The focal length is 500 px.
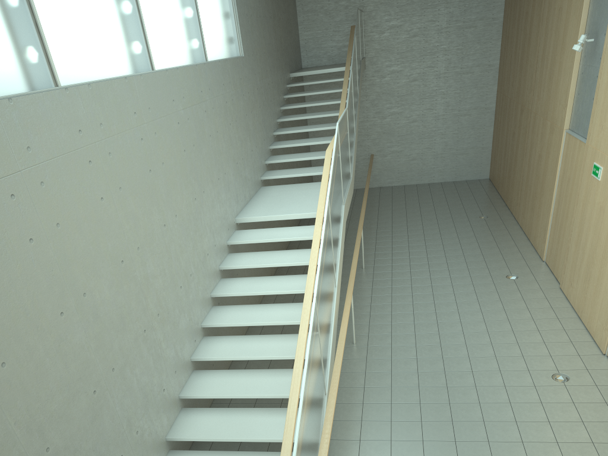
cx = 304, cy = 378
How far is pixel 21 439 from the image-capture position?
120 inches

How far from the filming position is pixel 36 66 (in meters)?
3.26

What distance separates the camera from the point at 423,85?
40.7 feet

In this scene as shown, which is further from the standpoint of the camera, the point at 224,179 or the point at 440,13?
the point at 440,13

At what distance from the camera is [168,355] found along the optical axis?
5032mm

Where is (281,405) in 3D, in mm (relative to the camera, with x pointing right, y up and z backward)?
(-271, -318, -5985)

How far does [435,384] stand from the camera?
6.00m

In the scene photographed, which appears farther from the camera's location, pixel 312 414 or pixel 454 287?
pixel 454 287

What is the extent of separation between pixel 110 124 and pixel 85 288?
1417mm

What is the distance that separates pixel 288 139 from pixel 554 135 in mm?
5323

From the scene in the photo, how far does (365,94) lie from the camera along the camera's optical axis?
41.6ft

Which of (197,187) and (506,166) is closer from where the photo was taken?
(197,187)

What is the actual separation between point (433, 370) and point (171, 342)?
3.17 meters

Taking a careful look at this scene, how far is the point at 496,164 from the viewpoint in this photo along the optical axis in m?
12.4

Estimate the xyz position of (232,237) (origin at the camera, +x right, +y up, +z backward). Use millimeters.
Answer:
(-980, 1934, -6910)

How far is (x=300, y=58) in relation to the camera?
40.6ft

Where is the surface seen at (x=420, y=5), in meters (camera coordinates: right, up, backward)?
(2.65, 8.55, -11.53)

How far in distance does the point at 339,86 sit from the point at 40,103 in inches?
443

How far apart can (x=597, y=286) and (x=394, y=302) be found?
2764 mm

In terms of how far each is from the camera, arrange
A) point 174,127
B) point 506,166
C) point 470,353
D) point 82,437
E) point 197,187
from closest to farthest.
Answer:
point 82,437, point 174,127, point 197,187, point 470,353, point 506,166

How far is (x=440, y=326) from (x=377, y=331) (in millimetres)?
889

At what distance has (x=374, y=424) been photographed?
18.1 feet

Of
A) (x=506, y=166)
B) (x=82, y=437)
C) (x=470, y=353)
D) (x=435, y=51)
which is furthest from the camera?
(x=435, y=51)
